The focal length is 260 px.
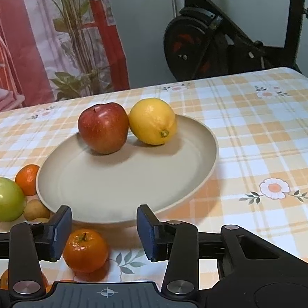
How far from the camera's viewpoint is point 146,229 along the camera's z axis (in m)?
0.112

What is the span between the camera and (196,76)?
140.8cm

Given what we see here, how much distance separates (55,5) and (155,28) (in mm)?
830

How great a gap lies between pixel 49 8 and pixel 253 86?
74.9cm

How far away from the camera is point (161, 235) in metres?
0.104

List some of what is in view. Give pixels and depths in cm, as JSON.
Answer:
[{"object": "checked tablecloth", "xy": [291, 149], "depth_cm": 27.3}]

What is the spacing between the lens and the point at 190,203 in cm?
23.5

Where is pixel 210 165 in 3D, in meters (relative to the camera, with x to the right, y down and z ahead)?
(0.054, 0.010, 0.243)

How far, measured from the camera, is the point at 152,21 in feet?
4.823

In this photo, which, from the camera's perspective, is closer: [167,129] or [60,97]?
[167,129]

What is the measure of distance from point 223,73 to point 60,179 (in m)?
1.170

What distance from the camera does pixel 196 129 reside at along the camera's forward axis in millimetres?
302

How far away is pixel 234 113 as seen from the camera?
1.197 ft

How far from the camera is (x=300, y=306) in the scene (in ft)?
0.155

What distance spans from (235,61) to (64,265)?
123.4 centimetres

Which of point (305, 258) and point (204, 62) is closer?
point (305, 258)

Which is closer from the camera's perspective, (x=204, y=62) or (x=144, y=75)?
(x=204, y=62)

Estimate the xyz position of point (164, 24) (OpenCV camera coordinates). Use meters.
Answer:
(0.093, -0.813, 1.512)
